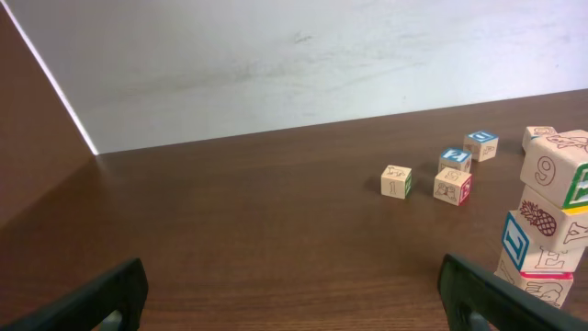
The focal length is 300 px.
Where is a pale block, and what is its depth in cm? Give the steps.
Position in the image: (554, 173)
Edges: (554, 135), (554, 203)
Size in the image = 203 - 135 = 68 px
Actual size ≈ 3.8 cm
Distance = focal length * actual size / size in the image = 300 * 3.8 / 68 = 16.8 cm
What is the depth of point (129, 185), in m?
0.544
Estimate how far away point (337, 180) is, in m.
0.441
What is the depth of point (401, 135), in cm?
52.3
